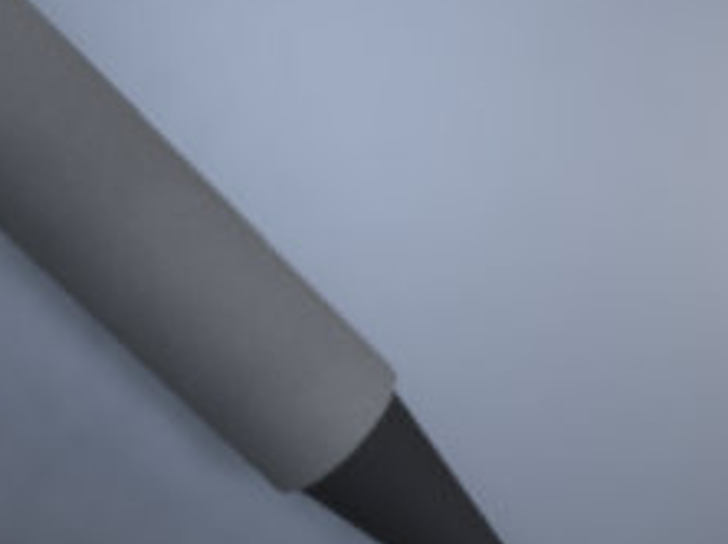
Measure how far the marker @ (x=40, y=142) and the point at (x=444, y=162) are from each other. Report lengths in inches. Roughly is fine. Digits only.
2
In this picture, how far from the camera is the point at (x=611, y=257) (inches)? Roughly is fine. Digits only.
5
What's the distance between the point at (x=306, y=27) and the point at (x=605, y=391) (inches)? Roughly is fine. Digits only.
2
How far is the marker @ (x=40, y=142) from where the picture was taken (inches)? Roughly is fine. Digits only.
4
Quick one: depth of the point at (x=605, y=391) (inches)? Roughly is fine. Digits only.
5
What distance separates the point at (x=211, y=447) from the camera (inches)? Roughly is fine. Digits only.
5
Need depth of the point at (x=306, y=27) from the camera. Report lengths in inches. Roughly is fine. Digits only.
5
